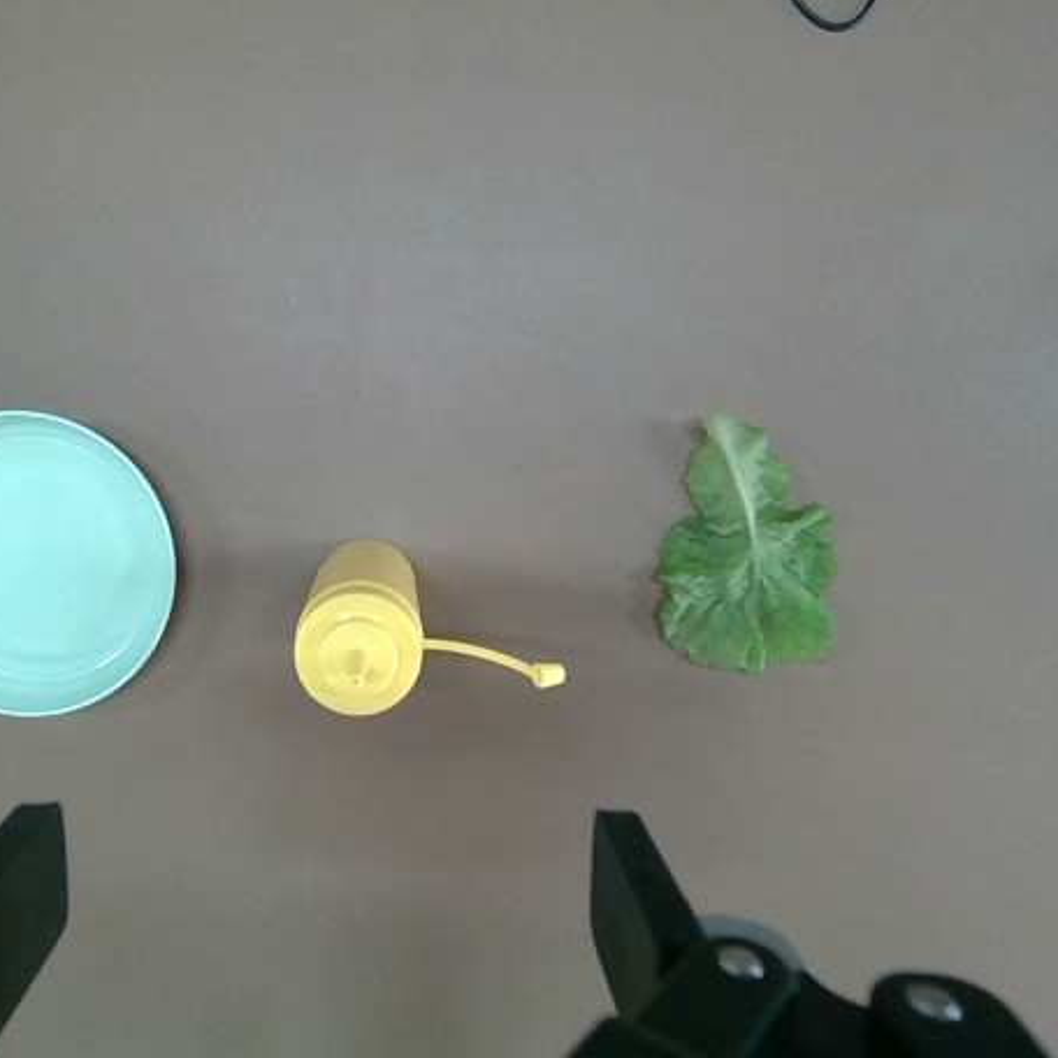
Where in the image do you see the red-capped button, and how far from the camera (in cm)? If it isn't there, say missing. missing
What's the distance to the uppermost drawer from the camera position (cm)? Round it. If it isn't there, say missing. missing
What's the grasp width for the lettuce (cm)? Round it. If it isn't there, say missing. 11
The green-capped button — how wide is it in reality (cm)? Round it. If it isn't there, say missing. missing
